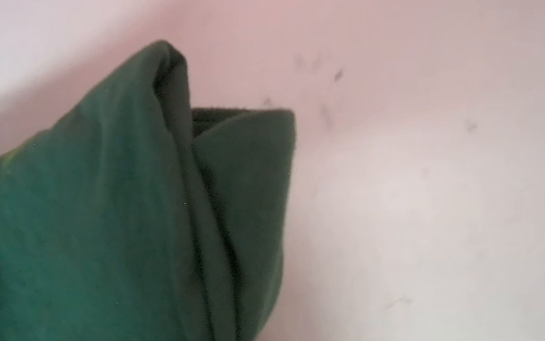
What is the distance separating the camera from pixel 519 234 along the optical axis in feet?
0.66

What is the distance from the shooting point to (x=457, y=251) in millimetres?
196

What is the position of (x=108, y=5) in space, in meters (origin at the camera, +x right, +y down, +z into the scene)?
(-0.091, -0.085, 0.181)

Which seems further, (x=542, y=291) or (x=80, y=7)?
(x=542, y=291)

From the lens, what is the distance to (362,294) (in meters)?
0.19

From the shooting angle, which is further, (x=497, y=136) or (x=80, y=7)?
(x=497, y=136)

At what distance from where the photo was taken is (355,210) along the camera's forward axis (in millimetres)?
191

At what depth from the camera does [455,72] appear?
0.20 m

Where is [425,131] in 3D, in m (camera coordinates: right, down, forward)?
(0.077, -0.019, 0.198)

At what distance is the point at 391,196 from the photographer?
0.19 m

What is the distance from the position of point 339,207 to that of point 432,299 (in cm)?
6.3

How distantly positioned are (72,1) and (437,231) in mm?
226

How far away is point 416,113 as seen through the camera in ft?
0.65

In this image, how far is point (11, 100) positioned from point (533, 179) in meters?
0.28

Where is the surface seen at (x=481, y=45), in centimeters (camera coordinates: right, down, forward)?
(10.6, -6.1, 20.5)

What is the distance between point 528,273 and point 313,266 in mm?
107

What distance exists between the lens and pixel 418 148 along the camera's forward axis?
7.77 inches

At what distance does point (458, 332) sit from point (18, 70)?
0.26 m

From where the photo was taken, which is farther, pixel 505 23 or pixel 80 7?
pixel 505 23

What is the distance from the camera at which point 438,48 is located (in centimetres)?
20.2
